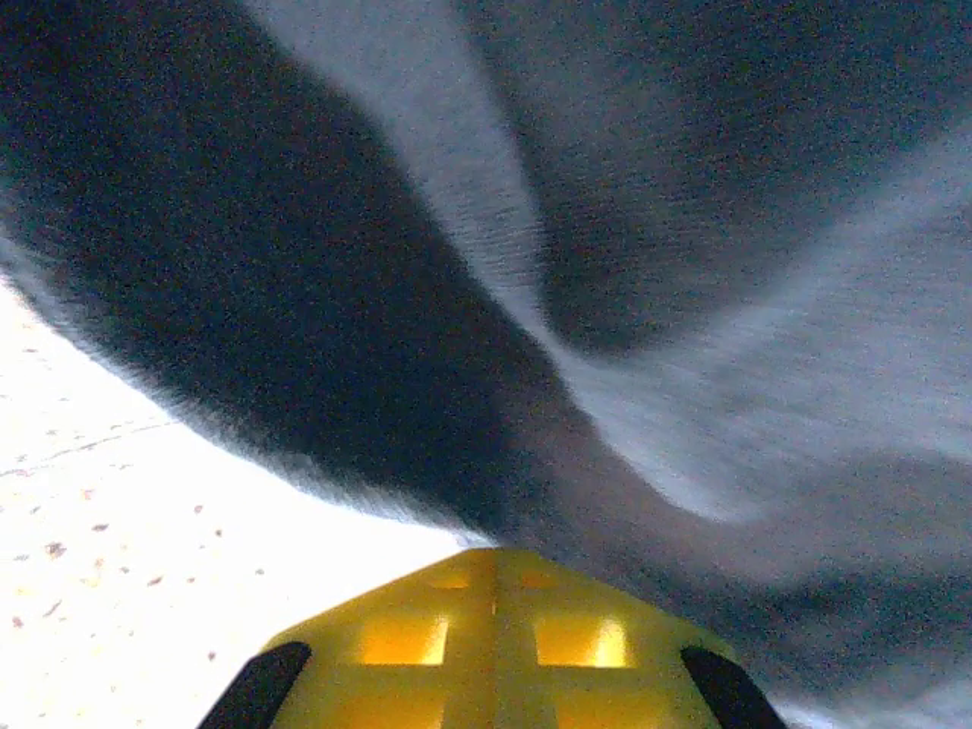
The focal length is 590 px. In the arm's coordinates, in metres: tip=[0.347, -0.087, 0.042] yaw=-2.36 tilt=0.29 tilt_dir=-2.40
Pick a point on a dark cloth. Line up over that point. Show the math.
Dark cloth: pixel (456, 304)
Going straight down, the gripper lands at: (457, 480)
Offset right in the image ≈ 0.002 m
Offset up in the image ≈ 0.035 m
Image right, in the arm's axes = (cos(yaw), sin(yaw)) = (cos(-2.36), sin(-2.36)) = (-0.710, -0.704)
Image up, in the arm's axes = (-sin(yaw), cos(yaw)) = (0.704, -0.710)
Move = offset right × image right + offset up × image up = 0.002 × (-0.710, -0.704) + 0.035 × (0.704, -0.710) = (0.023, -0.026) m
New position = tip + move = (0.347, -0.087) + (0.023, -0.026) = (0.370, -0.113) m
Length of the move = √(0.023² + (-0.026)²) = 0.035 m
Lined up before the move (within 0.02 m)? 0.035 ≥ 0.02, so no
